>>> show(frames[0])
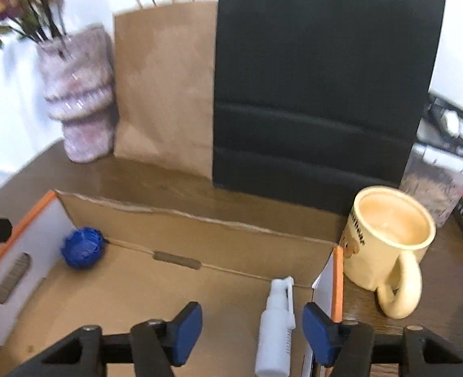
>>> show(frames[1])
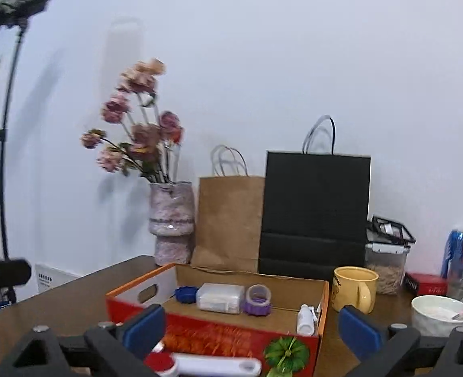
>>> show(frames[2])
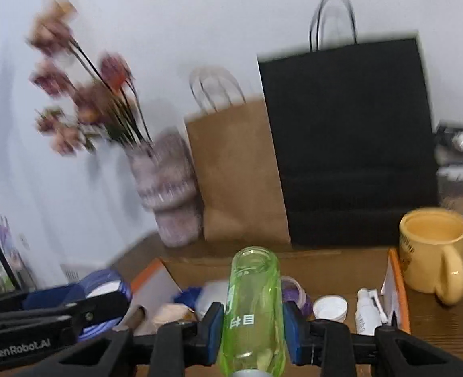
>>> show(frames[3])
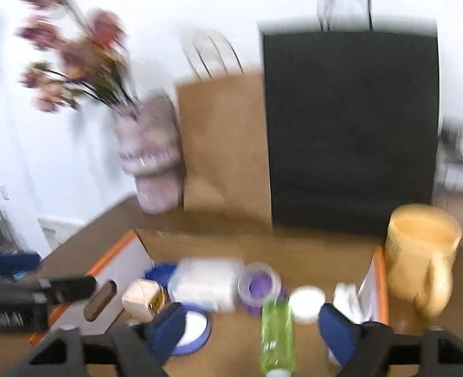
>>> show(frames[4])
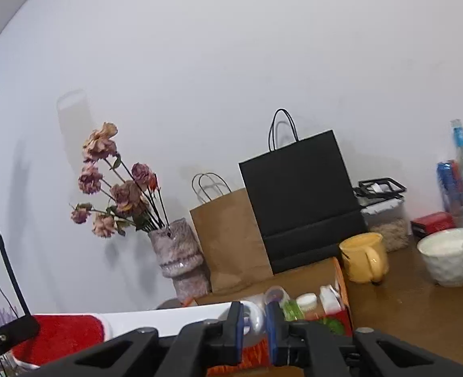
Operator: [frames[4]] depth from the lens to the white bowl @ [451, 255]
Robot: Maybe 35.0 cm.
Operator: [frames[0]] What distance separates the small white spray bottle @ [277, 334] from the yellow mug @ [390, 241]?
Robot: roughly 13.4 cm
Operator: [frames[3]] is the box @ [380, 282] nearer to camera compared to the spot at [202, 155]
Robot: Yes.
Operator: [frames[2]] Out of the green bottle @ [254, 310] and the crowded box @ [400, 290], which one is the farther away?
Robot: That would be the crowded box.
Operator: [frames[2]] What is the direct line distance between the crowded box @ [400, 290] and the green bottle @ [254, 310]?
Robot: Just about 18.5 cm.
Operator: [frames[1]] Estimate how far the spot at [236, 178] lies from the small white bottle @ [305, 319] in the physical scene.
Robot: Looks like 44.6 cm.
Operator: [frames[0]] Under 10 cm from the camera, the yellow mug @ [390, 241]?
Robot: No.
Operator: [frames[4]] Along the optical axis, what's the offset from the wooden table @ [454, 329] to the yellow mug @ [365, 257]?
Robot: The yellow mug @ [365, 257] is farther by 25.7 cm.
